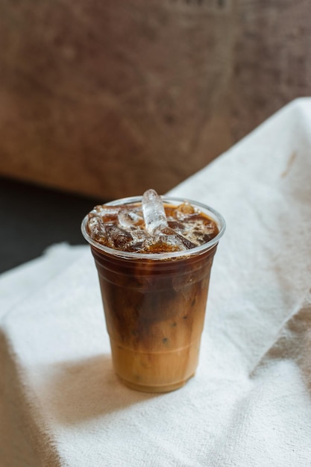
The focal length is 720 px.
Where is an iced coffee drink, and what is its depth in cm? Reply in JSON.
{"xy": [154, 283], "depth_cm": 47.3}
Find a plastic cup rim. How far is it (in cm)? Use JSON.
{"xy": [159, 256], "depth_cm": 45.4}
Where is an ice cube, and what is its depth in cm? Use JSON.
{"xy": [153, 212], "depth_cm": 50.2}
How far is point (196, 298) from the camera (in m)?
0.497
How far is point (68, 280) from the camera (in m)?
0.640
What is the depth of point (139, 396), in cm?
51.4
